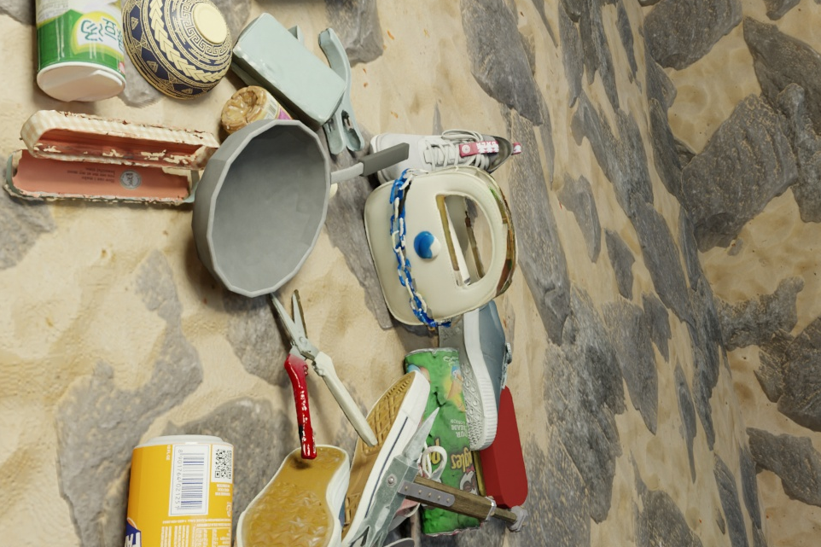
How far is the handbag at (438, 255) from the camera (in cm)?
95.3
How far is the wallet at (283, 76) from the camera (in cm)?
88.1
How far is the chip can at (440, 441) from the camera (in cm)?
96.8
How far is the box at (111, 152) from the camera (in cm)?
67.0
